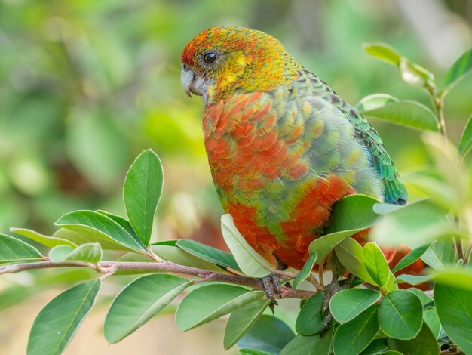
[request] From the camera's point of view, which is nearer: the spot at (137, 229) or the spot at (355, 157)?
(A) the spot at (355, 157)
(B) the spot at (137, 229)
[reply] (B)
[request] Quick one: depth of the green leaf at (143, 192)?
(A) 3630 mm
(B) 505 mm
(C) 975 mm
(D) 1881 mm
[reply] (B)
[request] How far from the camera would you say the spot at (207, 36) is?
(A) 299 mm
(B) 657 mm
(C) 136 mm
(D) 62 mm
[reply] (B)
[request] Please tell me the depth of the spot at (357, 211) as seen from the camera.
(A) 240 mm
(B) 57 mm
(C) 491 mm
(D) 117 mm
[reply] (C)
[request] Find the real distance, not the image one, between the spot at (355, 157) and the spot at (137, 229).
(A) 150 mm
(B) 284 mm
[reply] (A)
